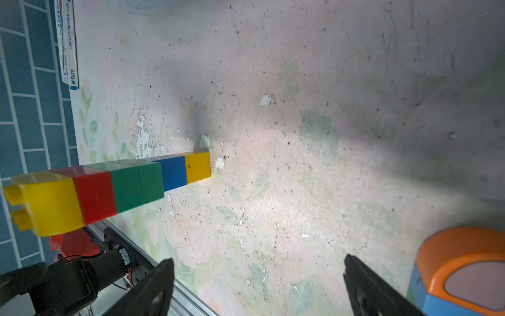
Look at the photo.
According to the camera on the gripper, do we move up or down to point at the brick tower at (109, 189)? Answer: Up.
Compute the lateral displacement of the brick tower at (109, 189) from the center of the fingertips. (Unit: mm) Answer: Left by 110 millimetres.
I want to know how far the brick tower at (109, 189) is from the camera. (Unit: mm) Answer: 133 millimetres.
